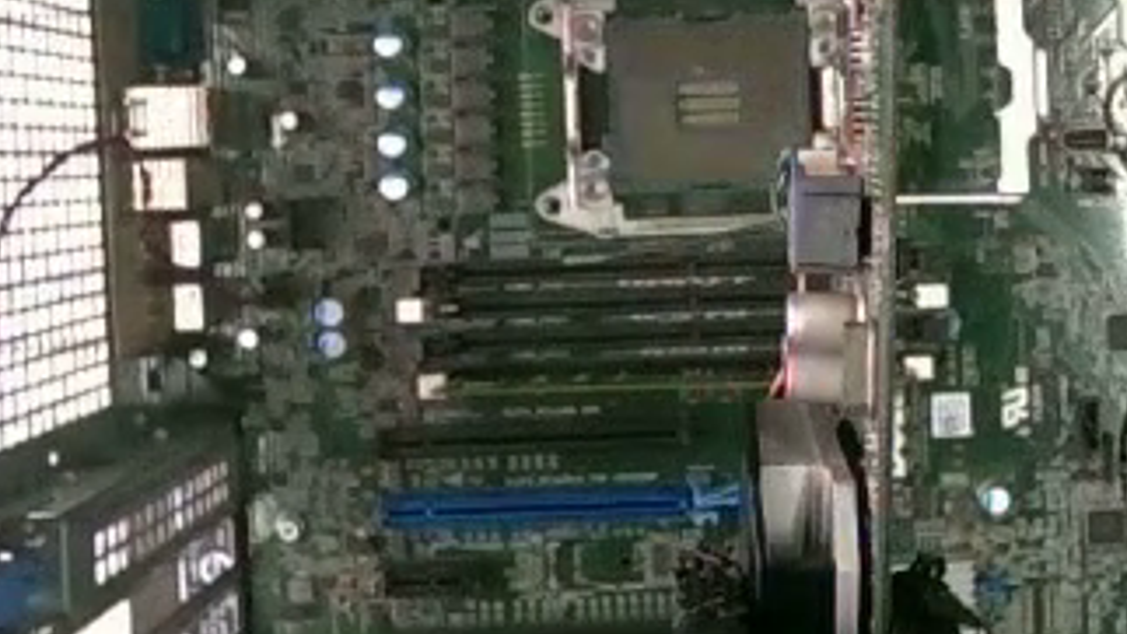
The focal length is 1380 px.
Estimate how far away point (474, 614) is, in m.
0.409
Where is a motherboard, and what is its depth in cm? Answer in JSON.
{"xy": [481, 89], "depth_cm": 40.1}
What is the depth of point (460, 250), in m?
0.406
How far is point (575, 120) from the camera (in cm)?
40.1
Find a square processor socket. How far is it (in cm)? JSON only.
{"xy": [705, 92], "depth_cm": 40.4}
